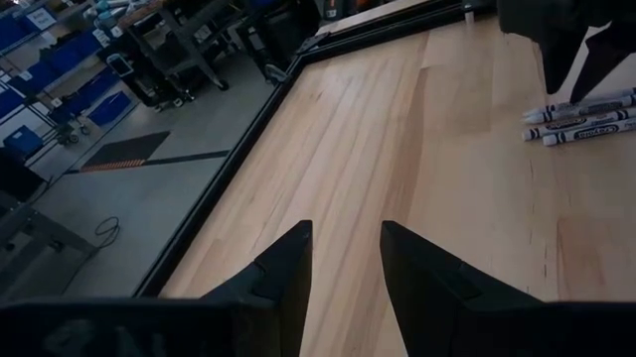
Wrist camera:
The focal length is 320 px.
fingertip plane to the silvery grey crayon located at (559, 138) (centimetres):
17.4
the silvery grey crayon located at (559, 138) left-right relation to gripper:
right
